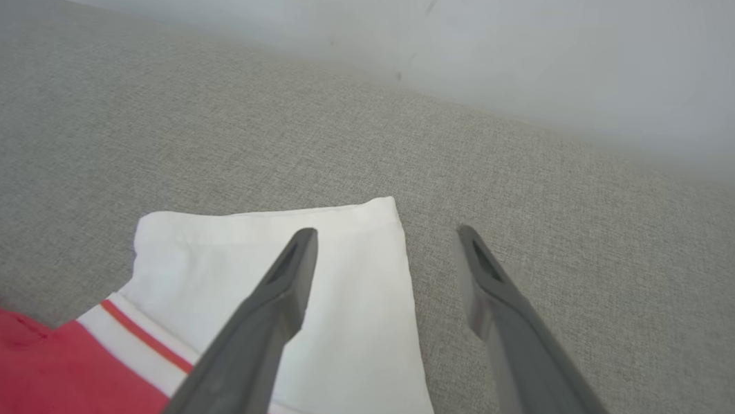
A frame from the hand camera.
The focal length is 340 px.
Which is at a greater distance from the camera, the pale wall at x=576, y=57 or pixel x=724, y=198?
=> the pale wall at x=576, y=57
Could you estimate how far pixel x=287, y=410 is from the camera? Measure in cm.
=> 12.8 cm
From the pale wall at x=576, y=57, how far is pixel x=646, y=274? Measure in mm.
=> 262 mm
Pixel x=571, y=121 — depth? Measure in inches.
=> 14.7 in
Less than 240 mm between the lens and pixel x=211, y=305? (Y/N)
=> Y
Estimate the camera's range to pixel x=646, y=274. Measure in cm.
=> 15.3 cm
